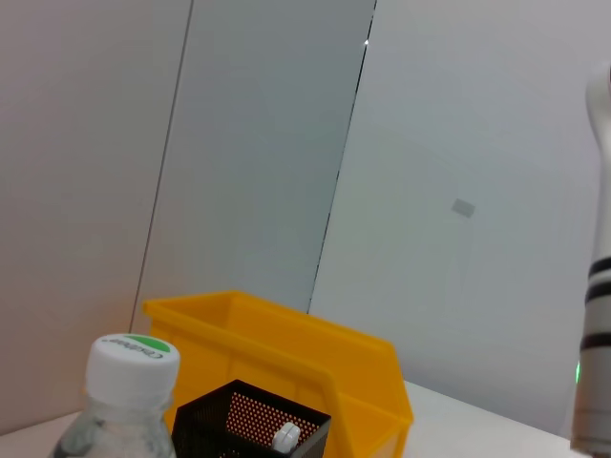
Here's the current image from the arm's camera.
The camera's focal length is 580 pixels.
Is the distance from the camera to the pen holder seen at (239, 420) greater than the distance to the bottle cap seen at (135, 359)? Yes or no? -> yes
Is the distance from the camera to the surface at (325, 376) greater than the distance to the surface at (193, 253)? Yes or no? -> no
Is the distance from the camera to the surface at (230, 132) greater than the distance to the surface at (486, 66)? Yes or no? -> no
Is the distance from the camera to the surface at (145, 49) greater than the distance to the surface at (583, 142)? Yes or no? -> no
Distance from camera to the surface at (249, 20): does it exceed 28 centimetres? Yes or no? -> yes
